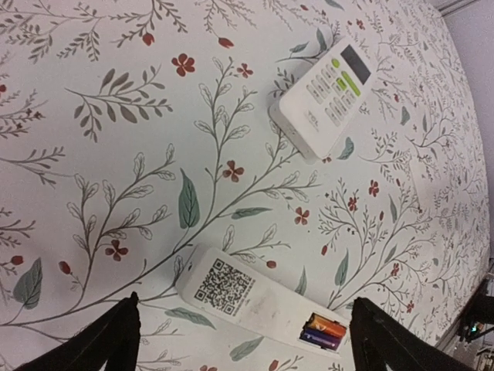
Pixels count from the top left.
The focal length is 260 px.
Prompt: Which direction, left or right, do you sweep the orange battery at <318, 322> to get it closer to the gripper, as the camera sees it?
Response: left

Prompt: Relative to the gripper in the camera image, which side does the orange battery at <318, 322> leave unoccupied, left or right?
Response: left

